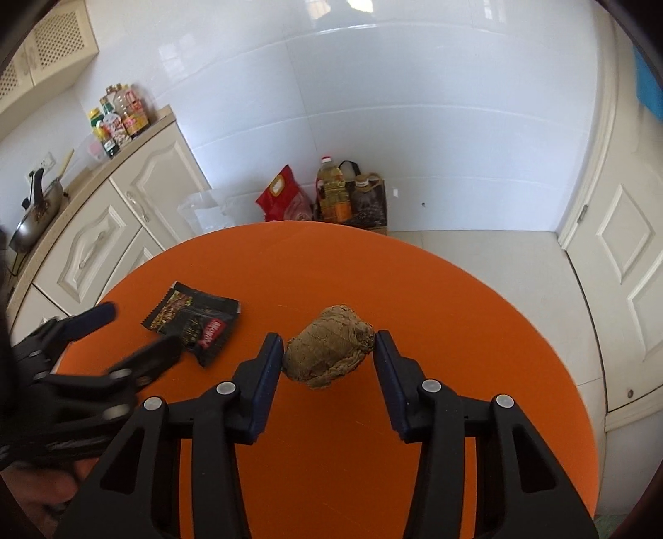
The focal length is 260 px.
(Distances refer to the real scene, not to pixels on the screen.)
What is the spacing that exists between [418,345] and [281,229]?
0.15 meters

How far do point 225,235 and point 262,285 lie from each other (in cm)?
8.4

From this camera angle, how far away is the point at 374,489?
9.0 centimetres

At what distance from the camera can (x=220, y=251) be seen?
0.727 ft

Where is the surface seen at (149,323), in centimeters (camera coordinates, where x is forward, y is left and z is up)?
(18.4, 15.4, -4.4)

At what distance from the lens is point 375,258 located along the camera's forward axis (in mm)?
176

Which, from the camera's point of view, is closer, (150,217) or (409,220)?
(150,217)

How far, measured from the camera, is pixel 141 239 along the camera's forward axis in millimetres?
711

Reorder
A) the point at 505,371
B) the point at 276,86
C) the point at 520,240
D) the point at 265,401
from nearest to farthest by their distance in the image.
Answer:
the point at 265,401 → the point at 505,371 → the point at 276,86 → the point at 520,240

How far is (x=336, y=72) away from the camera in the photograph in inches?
24.64

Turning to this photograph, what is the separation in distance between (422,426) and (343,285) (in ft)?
0.37

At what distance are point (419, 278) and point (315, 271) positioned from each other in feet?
0.24

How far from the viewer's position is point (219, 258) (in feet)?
0.71

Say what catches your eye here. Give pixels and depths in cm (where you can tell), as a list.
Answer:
- pan (37, 212)
- red bag (284, 195): 93.1 cm
- white door (622, 265)
- oil bottle (332, 191): 88.2 cm

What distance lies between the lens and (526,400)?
0.09 m

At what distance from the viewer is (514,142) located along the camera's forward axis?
0.67 meters

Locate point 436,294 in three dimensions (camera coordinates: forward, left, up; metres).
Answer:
(0.149, -0.069, -0.013)

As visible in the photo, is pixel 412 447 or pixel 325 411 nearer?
pixel 412 447
